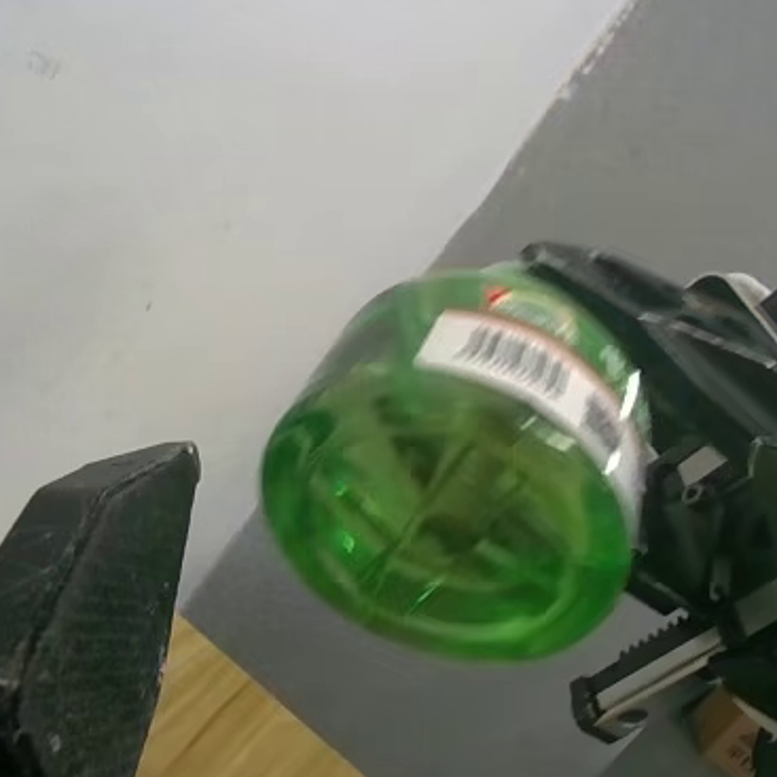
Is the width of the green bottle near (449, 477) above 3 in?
No
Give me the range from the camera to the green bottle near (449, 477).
About 10.8 cm
